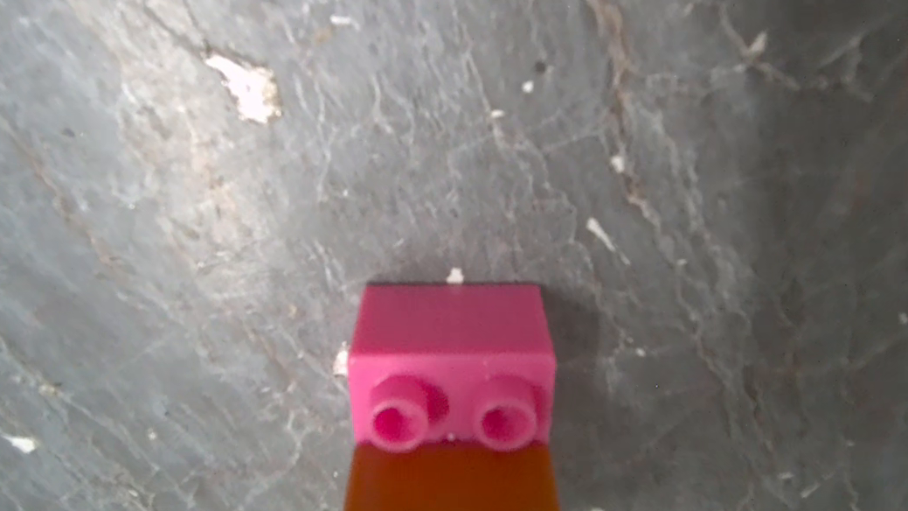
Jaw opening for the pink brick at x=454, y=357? ~0.031 meters
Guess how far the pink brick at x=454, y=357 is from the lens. ~0.088 meters
